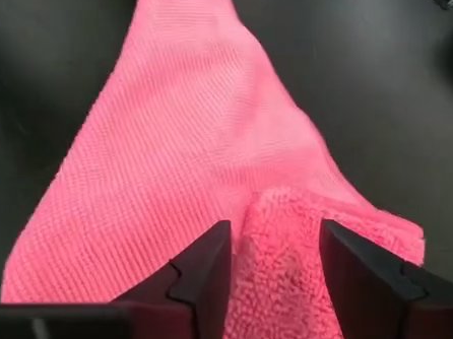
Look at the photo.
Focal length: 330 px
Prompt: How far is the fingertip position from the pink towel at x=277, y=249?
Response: about 9 mm

